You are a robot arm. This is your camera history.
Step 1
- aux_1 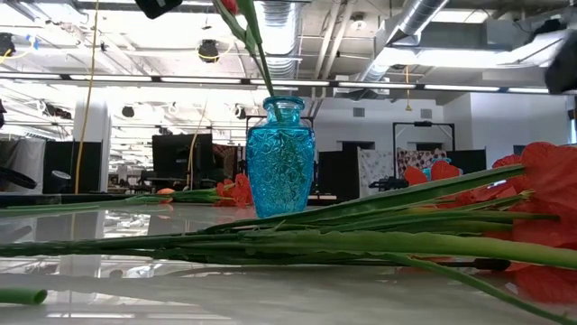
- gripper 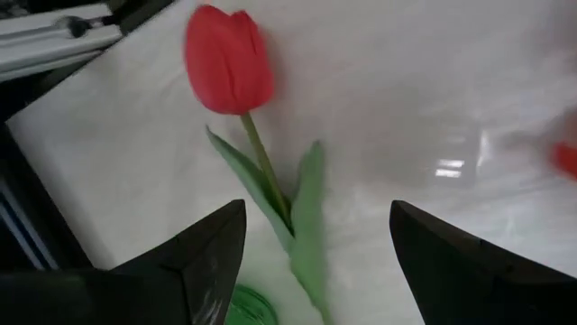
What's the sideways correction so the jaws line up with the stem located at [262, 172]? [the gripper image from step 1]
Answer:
left by 1 inch
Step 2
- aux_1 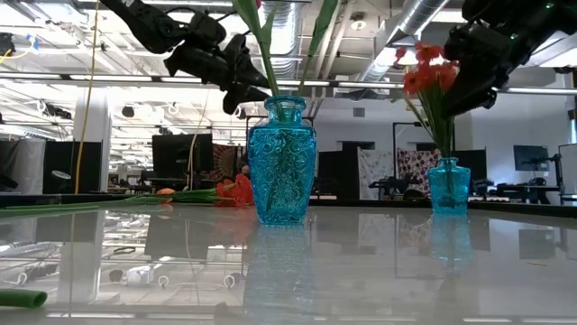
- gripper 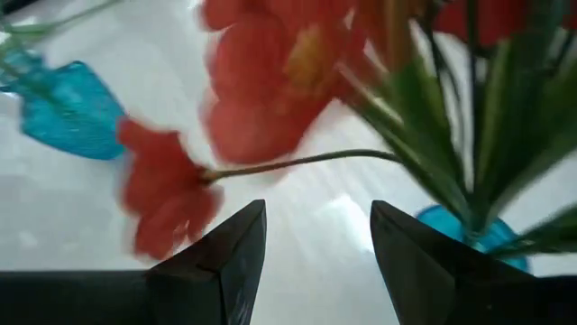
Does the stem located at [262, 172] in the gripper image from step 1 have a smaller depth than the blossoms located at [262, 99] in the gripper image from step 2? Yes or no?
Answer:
no
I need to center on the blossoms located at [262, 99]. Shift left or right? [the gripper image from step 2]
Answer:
left
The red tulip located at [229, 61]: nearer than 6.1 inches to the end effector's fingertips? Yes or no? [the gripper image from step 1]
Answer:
yes
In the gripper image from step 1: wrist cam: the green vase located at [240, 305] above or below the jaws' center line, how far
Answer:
down by 3 inches
